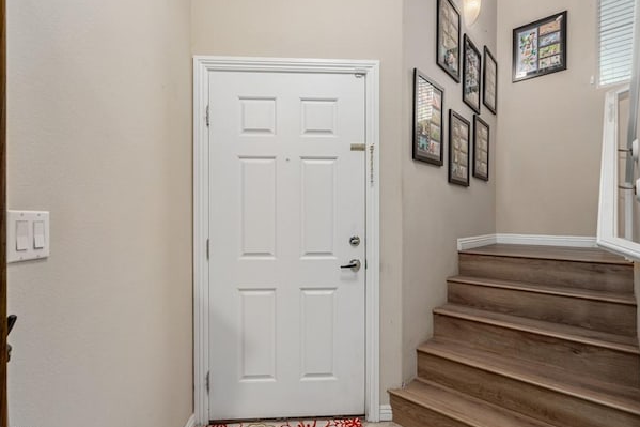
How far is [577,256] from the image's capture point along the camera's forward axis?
2.40m

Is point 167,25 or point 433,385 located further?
point 433,385

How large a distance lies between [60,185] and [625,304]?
2.62 meters

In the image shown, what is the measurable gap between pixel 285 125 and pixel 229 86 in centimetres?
39

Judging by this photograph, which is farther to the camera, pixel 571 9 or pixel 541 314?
pixel 571 9

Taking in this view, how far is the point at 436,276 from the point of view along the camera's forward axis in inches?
92.2

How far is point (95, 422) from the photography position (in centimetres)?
105

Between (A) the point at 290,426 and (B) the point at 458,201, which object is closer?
(A) the point at 290,426

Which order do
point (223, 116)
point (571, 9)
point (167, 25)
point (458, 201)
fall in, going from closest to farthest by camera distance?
point (167, 25), point (223, 116), point (458, 201), point (571, 9)

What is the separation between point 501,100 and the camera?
3629mm

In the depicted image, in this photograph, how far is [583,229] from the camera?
3.18 meters

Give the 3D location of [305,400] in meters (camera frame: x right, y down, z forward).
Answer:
(-0.09, 1.10, 1.91)

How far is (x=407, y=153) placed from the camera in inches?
79.3

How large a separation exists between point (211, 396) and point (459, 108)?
2.77m

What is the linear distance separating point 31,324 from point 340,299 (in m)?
1.43

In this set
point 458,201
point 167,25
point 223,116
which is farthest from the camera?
point 458,201

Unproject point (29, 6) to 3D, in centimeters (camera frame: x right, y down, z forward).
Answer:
(-71, -50, 80)

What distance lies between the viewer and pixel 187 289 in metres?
1.81

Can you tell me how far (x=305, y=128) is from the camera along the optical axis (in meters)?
1.91

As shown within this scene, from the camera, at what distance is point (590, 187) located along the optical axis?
316 cm

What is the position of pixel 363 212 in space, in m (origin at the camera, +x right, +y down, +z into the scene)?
(0.26, -0.01, 1.94)

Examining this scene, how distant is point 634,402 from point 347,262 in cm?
144

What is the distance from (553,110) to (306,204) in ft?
9.75
